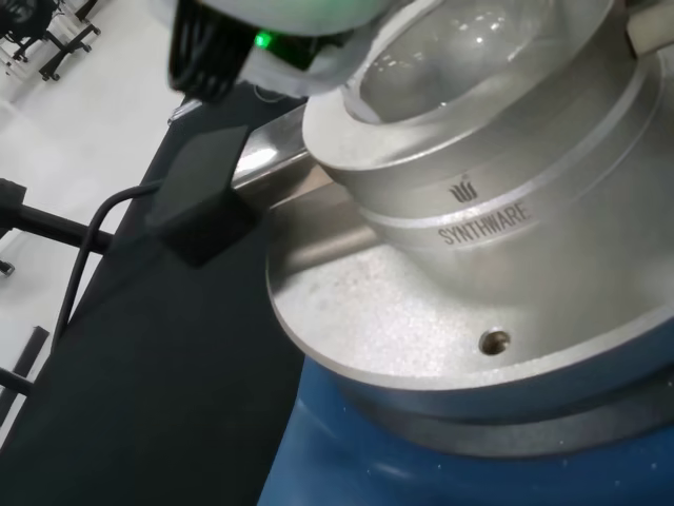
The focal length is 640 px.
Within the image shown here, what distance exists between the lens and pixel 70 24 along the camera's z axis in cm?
603.8

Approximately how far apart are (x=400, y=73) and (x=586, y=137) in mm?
54

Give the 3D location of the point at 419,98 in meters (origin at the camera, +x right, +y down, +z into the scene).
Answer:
(0.019, -0.037, 0.153)

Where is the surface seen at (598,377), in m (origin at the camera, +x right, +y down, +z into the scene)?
(0.044, 0.021, 0.112)

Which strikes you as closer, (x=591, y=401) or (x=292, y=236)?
(x=591, y=401)

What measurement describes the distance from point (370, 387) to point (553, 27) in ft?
0.259

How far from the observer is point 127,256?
47.5cm

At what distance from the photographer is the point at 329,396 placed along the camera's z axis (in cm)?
18.3

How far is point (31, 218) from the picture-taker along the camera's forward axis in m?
0.510

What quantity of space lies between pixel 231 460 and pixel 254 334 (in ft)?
0.223

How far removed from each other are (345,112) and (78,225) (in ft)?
1.438

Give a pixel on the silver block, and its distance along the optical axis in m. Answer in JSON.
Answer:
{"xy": [494, 210], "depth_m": 0.129}

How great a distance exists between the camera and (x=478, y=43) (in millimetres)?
149

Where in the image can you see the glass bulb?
(463, 47)

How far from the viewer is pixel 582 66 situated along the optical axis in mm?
117

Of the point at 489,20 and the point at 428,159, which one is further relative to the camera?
the point at 489,20

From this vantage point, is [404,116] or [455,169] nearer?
[455,169]

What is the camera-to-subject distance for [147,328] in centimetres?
39.1

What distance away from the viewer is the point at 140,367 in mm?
367
